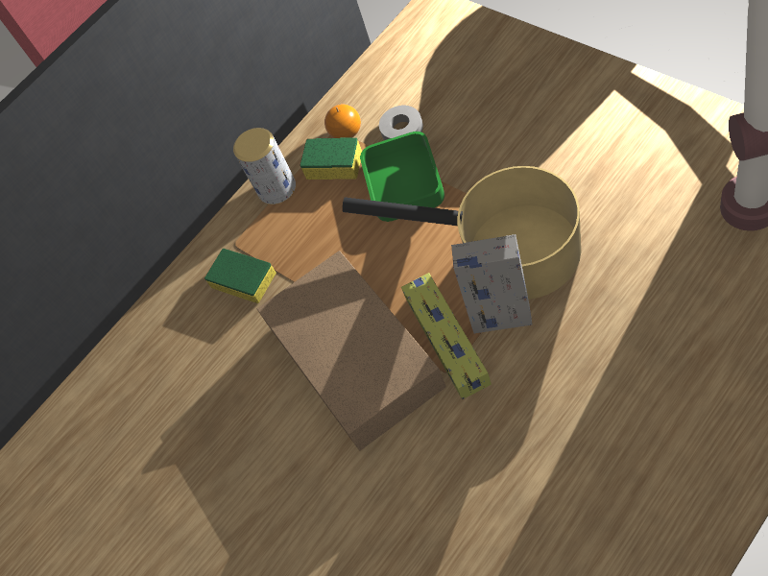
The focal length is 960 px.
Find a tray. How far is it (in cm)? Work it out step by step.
Location: (402, 172)
Endpoints: (367, 186), (435, 166)
Span in the image = √((435 − 367)² + (186 − 166)²) = 71 px
Real span ≈ 11.2 cm
Distance = focal length × real span / span in the image = 960 × 11.2 / 71 = 151.4 cm
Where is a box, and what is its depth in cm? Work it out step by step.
Location: (352, 349)
Endpoints: (301, 276), (404, 417)
Span in the image = √((404 − 301)² + (417 − 276)²) = 175 px
Real span ≈ 26.0 cm
Distance = focal length × real span / span in the image = 960 × 26.0 / 175 = 142.6 cm
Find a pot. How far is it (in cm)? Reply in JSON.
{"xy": [506, 212], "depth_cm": 145.6}
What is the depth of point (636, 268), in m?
1.365
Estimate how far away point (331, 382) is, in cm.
130.8
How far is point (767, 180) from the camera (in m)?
1.283
